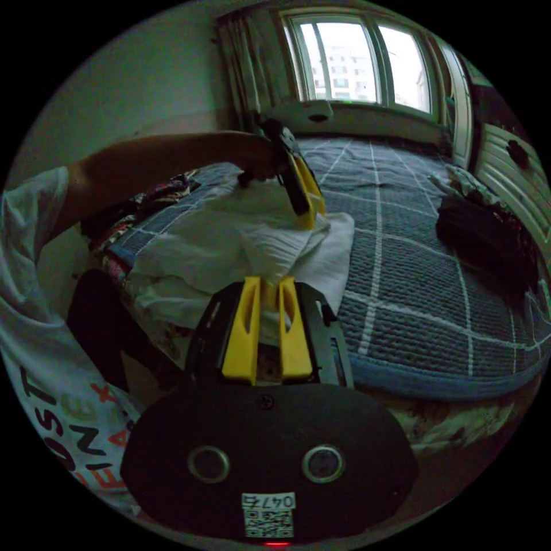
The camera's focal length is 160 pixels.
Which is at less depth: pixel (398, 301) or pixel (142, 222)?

Pixel (398, 301).

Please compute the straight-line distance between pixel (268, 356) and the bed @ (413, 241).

36.0 centimeters.

